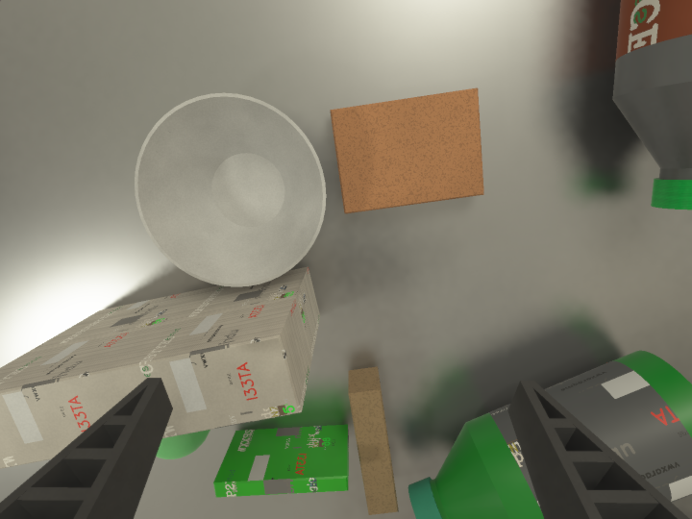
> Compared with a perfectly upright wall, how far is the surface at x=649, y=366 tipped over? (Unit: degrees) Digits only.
3
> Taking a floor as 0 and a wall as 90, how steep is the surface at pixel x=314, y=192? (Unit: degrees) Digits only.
57
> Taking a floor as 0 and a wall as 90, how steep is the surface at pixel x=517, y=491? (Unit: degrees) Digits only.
35
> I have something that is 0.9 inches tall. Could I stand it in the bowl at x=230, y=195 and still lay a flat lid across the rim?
yep
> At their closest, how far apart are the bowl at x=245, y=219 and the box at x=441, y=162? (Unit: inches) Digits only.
0.7
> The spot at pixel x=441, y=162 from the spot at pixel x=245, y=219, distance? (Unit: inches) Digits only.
4.3
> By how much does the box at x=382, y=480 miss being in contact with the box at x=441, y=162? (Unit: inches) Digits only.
3.8
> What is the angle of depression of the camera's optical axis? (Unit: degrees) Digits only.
77
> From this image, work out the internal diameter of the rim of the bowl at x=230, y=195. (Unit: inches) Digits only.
3.4
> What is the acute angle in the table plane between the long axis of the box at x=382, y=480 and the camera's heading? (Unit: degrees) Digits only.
11
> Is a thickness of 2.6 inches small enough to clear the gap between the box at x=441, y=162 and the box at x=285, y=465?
yep
